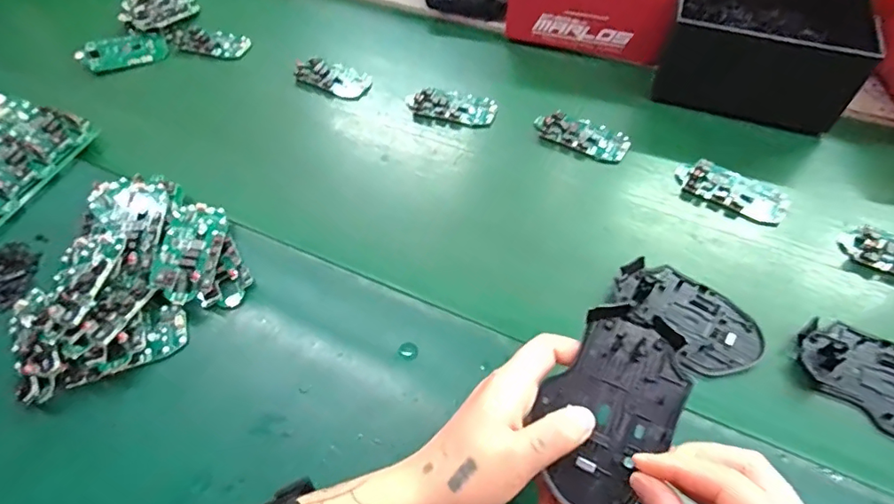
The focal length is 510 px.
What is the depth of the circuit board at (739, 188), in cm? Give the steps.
Edge pixels: (676, 169), (787, 213)
Actual span ~ 11.4 cm
Span in the image = sqrt((787 - 676)**2 + (213 - 169)**2) = 119 px
Distance from the camera = focal length * actual span / span in the image = 510 * 11.4 / 119 = 48.9 cm
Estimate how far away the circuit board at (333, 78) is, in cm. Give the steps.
Edge pixels: (296, 65), (368, 91)
Actual span ~ 9.1 cm
Span in the image = sqrt((368 - 296)**2 + (91 - 65)**2) = 77 px
Distance from the camera = focal length * actual span / span in the image = 510 * 9.1 / 77 = 60.3 cm
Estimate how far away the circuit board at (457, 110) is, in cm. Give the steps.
Edge pixels: (406, 98), (496, 116)
Actual span ~ 10.2 cm
Span in the image = sqrt((496 - 406)**2 + (116 - 98)**2) = 92 px
Distance from the camera = focal length * actual span / span in the image = 510 * 10.2 / 92 = 56.5 cm
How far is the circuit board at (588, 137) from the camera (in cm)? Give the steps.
Edge pixels: (536, 118), (626, 153)
Actual span ~ 10.1 cm
Span in the image = sqrt((626 - 536)**2 + (153 - 118)**2) = 97 px
Distance from the camera = focal length * actual span / span in the image = 510 * 10.1 / 97 = 53.1 cm
